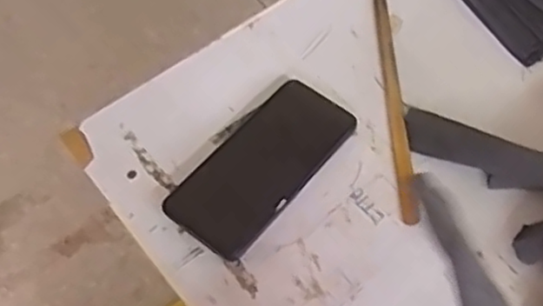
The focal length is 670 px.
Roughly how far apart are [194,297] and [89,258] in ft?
2.93

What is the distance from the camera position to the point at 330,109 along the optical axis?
59.0 cm

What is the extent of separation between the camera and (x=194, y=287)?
0.54 metres

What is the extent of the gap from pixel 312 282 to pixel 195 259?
0.10 meters

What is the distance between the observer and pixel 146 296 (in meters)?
1.41

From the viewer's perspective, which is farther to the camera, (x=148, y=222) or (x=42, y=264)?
(x=42, y=264)

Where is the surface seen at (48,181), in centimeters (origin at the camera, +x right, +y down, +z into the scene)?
(-46.4, 6.4, 152.6)

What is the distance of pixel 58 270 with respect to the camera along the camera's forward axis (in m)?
1.36

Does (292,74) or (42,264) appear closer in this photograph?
(292,74)

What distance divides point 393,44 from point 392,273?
0.742 feet

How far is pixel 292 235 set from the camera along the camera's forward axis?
1.781 ft

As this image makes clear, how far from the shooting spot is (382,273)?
0.52m

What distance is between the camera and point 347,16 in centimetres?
65.2

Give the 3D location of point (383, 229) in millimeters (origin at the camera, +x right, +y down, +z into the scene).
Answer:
(92, 63, 541)

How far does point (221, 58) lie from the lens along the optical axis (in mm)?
634

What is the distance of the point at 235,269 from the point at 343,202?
0.10 metres

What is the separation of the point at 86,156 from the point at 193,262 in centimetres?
14.3

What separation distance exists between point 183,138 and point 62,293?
0.84 meters

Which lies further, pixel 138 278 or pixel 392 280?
pixel 138 278

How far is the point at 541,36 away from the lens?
59.7 centimetres

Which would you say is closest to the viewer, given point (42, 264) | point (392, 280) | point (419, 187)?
point (419, 187)

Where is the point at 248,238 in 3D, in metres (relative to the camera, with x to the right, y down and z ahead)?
(-0.017, 0.069, 0.543)

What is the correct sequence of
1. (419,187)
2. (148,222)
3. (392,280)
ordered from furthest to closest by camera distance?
(148,222) → (392,280) → (419,187)
